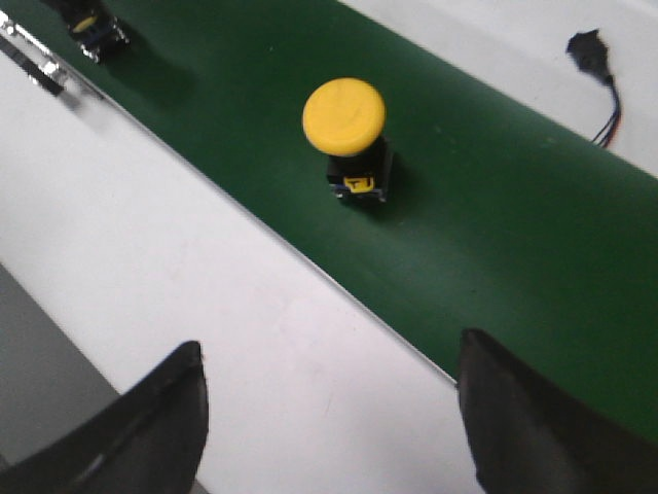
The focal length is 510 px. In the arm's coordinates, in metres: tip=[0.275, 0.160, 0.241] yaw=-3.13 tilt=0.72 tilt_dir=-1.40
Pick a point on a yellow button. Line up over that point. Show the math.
Yellow button: pixel (343, 117)
Spot straight below the gripper: (386, 402)
Gap right in the picture ≈ -0.005 m
Gap up in the picture ≈ 0.110 m
Picture right, in the arm's axes = (cos(yaw), sin(yaw)) = (cos(-3.13), sin(-3.13)) = (-1.000, -0.012)
Picture up, in the arm's axes = (-sin(yaw), cos(yaw)) = (0.012, -1.000)
Move = gap right × picture right + gap up × picture up = -0.005 × (-1.000, -0.012) + 0.110 × (0.012, -1.000) = (0.006, -0.110) m
New position = tip + move = (0.275, 0.160) + (0.006, -0.110) = (0.281, 0.050) m
Length of the move = √(0.006² + (-0.110)²) = 0.110 m
Lined up before moving (within 0.02 m)? 0.110 ≥ 0.02, so no
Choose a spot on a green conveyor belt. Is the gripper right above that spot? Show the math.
Green conveyor belt: pixel (515, 231)
Spot straight below the gripper: (386, 402)
Gap right in the picture ≈ 0.076 m
Gap up in the picture ≈ 0.083 m
Picture right, in the arm's axes = (cos(yaw), sin(yaw)) = (cos(-3.13), sin(-3.13)) = (-1.000, -0.012)
Picture up, in the arm's axes = (-sin(yaw), cos(yaw)) = (0.012, -1.000)
Move = gap right × picture right + gap up × picture up = 0.076 × (-1.000, -0.012) + 0.083 × (0.012, -1.000) = (-0.075, -0.084) m
New position = tip + move = (0.275, 0.160) + (-0.075, -0.084) = (0.200, 0.076) m
Length of the move = √((-0.075)² + (-0.084)²) = 0.113 m
Lined up (within 0.02 m)? 0.113 ≥ 0.02, so no
